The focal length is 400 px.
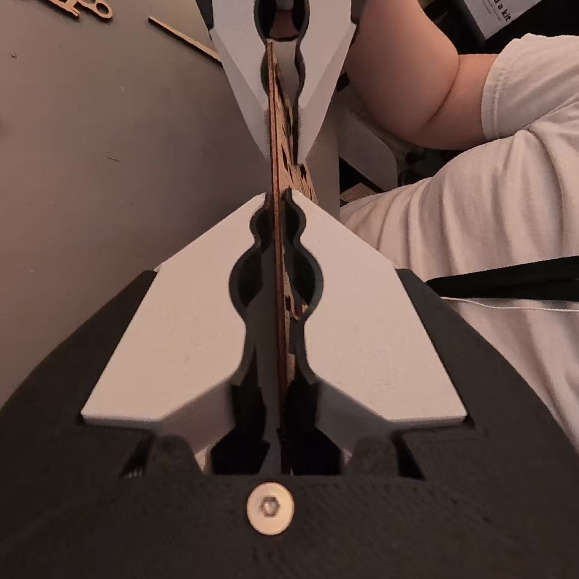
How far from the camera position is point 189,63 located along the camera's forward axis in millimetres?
261

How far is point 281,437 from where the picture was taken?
0.14m

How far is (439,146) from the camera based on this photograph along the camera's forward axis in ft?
1.40

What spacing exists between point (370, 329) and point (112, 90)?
0.735 ft

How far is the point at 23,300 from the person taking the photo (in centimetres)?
18.0

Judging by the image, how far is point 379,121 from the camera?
1.362ft

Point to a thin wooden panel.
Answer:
[283,161]

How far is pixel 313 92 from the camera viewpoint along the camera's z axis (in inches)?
6.35

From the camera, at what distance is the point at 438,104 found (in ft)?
1.24

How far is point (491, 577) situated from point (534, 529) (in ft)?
0.04

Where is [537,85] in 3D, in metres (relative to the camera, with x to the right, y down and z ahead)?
(0.215, -0.180, 0.327)

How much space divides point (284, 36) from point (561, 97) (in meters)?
0.26

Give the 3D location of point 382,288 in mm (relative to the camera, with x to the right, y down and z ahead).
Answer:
(21, -1, 92)

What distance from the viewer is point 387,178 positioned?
63.2cm
